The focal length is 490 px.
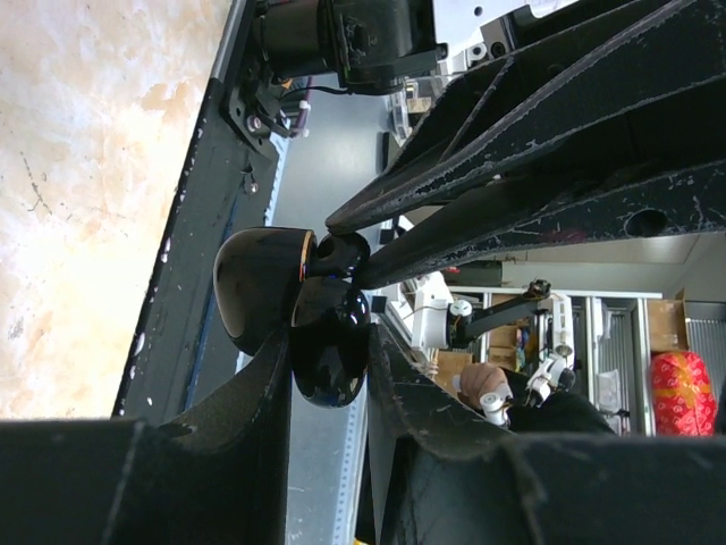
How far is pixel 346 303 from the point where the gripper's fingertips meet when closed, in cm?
2.2

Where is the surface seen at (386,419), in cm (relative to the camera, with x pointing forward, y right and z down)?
(9.5, 0.4, 2.8)

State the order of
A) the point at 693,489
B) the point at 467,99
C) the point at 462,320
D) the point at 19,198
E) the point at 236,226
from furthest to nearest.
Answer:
1. the point at 462,320
2. the point at 236,226
3. the point at 19,198
4. the point at 467,99
5. the point at 693,489

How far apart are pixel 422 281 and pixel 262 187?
0.677 metres

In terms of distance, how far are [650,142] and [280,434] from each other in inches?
4.73

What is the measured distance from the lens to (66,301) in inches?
9.66

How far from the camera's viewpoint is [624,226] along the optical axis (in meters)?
0.133

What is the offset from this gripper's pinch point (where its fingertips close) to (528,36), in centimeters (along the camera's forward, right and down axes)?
(2.0, 6.5, -9.9)

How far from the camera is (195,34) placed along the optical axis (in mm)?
345

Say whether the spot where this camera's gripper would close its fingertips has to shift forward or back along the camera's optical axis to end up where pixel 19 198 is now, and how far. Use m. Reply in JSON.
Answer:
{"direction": "forward", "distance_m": 0.069}

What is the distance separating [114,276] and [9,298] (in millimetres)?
65

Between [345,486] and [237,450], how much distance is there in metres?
0.714

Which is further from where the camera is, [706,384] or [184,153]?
[706,384]

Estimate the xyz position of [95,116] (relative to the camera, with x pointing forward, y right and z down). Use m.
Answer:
(0.260, -0.148, -0.086)

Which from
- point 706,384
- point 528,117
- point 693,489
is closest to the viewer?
point 693,489

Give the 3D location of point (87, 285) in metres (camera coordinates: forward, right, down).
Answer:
(0.258, -0.151, 0.007)

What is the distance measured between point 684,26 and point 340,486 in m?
0.687

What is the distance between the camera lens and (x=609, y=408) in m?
3.439

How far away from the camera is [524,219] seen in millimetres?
135

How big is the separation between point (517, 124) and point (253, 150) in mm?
331

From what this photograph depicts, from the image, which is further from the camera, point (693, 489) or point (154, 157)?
point (154, 157)

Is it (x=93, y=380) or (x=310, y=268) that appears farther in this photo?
(x=93, y=380)

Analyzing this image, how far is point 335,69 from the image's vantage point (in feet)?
1.370

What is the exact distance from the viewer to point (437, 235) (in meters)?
0.143

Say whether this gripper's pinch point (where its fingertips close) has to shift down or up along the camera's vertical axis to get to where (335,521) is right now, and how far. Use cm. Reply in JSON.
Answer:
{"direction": "down", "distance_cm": 32.5}

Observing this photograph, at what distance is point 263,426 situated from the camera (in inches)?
3.06

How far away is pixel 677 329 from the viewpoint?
3.576 meters
